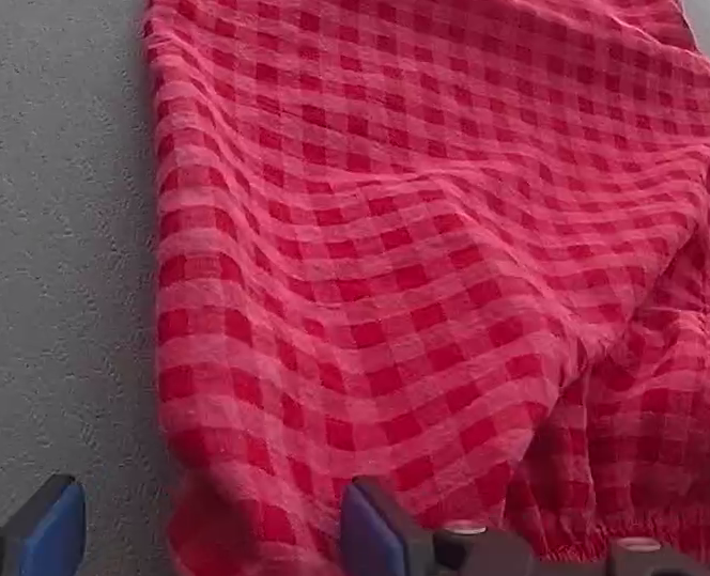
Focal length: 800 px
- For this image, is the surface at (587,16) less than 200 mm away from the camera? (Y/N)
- N.
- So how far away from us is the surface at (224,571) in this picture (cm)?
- Roughly 14.6 cm.
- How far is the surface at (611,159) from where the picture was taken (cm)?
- Roughly 31.4 cm.
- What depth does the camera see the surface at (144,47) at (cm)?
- Roughly 24.3 cm.
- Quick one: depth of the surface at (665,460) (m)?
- Roughly 0.222 m.
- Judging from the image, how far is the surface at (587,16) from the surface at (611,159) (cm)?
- Roughly 7.5 cm.
